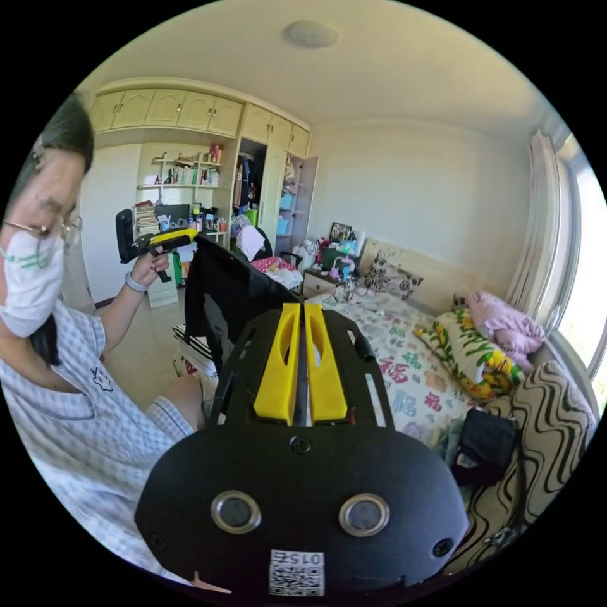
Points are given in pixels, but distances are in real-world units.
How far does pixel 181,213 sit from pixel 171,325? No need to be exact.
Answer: 5 ft
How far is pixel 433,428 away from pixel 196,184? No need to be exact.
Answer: 10 ft
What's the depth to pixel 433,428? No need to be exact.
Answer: 2 ft
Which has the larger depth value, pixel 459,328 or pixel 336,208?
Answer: pixel 336,208
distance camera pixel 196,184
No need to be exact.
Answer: 6 ft
